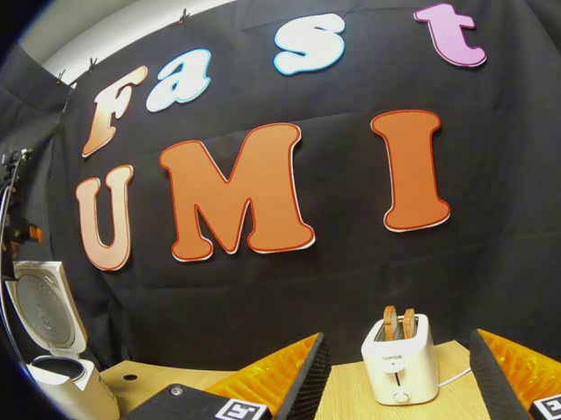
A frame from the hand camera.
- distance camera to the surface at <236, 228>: 66.3 cm.
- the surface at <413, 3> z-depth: 61.6 cm.
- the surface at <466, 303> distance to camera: 56.6 cm.
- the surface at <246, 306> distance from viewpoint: 66.8 cm.
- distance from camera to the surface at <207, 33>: 73.6 cm.
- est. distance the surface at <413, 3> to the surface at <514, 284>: 98.7 cm.
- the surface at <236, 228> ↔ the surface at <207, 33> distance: 67.8 cm.
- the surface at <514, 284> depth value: 49.6 cm.
